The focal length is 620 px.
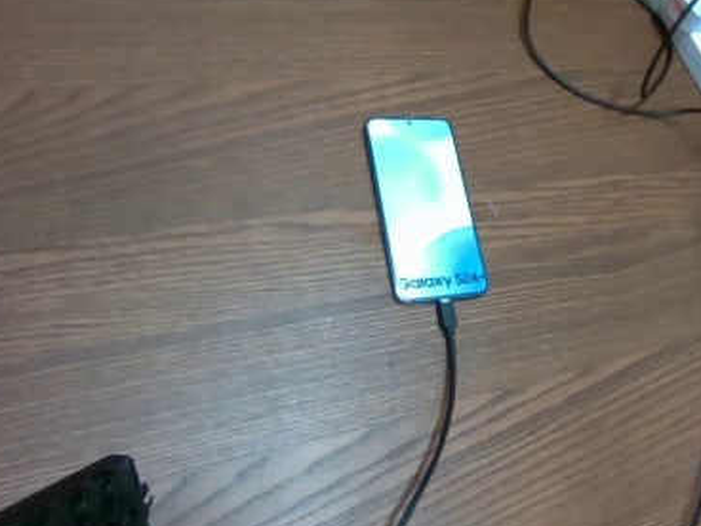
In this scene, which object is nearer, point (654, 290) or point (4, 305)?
point (4, 305)

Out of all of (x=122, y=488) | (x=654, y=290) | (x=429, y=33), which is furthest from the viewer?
(x=429, y=33)

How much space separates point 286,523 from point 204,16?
39.1 cm

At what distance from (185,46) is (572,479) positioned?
1.454ft

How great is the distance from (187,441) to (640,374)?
0.345 m

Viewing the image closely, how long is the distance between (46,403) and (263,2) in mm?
353

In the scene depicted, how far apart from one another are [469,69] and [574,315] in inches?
9.62

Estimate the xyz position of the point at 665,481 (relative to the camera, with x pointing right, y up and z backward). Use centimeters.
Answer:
(24.4, -17.0, -44.5)

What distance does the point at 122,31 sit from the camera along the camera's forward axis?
1.650 feet

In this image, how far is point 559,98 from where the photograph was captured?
0.571 meters

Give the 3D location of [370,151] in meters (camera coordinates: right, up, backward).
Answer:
(0.018, 0.089, -0.499)

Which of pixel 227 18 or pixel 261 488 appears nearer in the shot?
pixel 261 488

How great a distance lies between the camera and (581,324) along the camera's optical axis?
483 mm

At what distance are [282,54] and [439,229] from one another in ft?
0.641

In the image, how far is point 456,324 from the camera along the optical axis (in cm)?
46.3

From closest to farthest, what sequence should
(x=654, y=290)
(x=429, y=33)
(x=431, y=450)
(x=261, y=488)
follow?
(x=261, y=488) → (x=431, y=450) → (x=654, y=290) → (x=429, y=33)

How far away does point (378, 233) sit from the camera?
0.479 metres

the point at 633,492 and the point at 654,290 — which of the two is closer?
the point at 633,492

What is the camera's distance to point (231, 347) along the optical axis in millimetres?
426

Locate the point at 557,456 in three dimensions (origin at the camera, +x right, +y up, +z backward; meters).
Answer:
(0.152, -0.143, -0.437)

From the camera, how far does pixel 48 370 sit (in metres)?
0.401

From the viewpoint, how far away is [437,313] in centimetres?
46.2

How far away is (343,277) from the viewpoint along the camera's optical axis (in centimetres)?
46.0
